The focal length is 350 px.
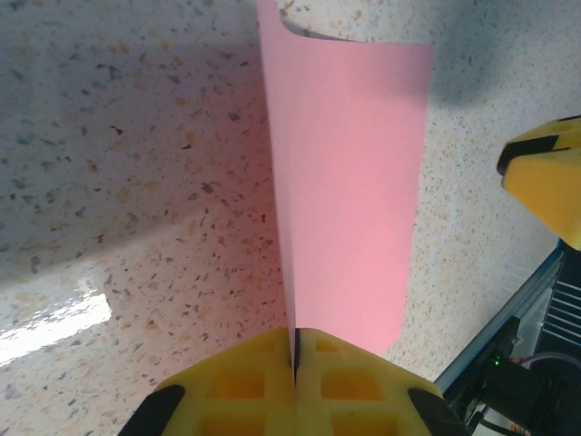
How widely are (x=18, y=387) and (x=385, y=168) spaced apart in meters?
0.174

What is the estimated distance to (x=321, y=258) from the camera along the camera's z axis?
17.5 cm

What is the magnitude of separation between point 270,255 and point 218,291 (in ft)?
0.088

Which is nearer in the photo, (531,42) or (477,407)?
(531,42)

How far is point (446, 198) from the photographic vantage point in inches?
9.82

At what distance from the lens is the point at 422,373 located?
0.320 metres

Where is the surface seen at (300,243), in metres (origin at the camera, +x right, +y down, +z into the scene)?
(0.005, 0.012, 0.162)

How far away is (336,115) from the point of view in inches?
6.09

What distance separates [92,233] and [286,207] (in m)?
0.074

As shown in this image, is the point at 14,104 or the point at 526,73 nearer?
the point at 14,104

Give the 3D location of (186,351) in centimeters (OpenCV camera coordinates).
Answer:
(-4.1, 5.3, 13.8)

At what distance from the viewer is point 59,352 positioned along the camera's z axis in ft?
0.349

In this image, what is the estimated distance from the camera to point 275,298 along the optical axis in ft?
0.533

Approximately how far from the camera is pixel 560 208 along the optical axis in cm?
13.8

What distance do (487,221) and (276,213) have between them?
0.823 ft

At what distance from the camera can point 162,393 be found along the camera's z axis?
0.060 meters

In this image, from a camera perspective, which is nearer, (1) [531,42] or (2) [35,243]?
(2) [35,243]
